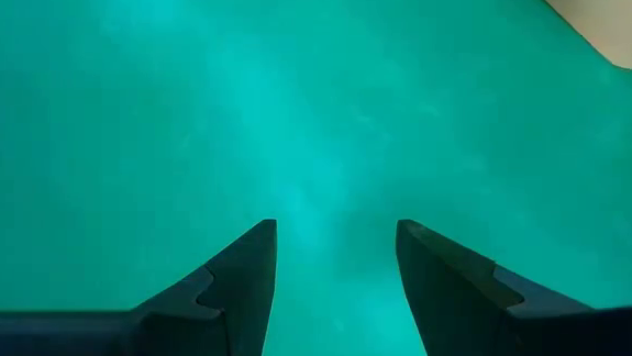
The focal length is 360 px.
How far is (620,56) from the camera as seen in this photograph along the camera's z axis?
0.685 ft

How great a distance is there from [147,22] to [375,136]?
0.219 metres

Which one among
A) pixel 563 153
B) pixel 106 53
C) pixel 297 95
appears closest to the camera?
pixel 563 153

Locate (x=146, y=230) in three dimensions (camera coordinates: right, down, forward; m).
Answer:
(-0.136, 0.042, 0.285)

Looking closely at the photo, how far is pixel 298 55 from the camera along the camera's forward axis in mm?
264

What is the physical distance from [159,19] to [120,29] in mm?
41

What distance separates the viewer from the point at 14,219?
1.056 feet

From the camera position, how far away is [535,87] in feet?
0.732

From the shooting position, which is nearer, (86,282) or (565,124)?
(565,124)

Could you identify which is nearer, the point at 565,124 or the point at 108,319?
the point at 108,319

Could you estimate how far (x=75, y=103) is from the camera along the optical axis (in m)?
0.314

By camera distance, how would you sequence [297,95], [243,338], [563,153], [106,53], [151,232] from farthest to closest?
[106,53], [151,232], [297,95], [563,153], [243,338]

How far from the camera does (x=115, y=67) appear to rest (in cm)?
30.6

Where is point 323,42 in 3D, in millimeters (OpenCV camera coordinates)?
(5, -99, 260)

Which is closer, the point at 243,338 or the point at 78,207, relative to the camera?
the point at 243,338

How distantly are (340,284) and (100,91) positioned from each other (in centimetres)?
26.0

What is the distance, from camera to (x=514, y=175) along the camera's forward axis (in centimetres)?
22.2

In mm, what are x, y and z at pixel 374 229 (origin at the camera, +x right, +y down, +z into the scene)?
(39, 34, 241)

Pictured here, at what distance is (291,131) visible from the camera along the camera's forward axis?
26.0 cm

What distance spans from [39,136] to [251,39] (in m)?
0.221

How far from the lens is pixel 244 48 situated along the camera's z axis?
276 millimetres

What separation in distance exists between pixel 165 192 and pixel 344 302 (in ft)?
0.533

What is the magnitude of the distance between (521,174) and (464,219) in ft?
0.144
